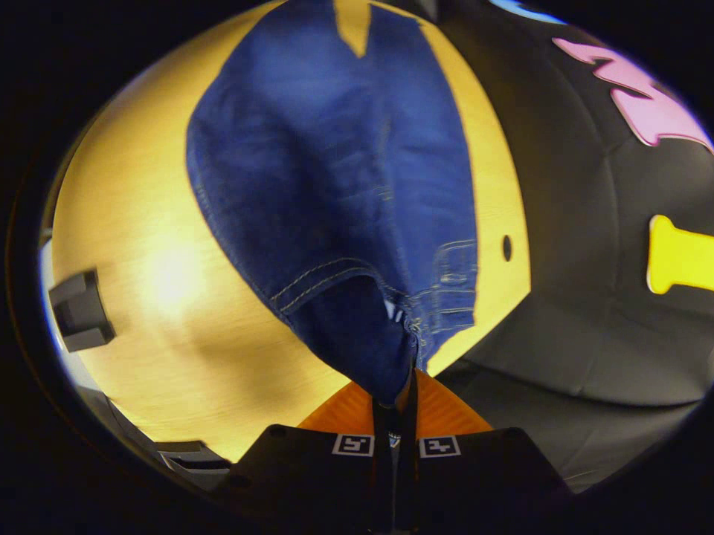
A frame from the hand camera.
Work out how far the spot at pixel column 556, row 359 is from the camera's viewpoint.
[1] 0.385 metres
[2] 0.175 metres

[1] 0.385 metres

Answer this for the image: the spot at pixel column 292, row 403 closer to the camera than the spot at pixel column 569, row 219?
[1] No
[2] Yes

[2] Yes

The spot at pixel column 565, row 194 — depth?
[1] 0.316 metres
[2] 1.087 metres
[3] 0.586 metres
[4] 0.170 metres

[1] 0.316 metres

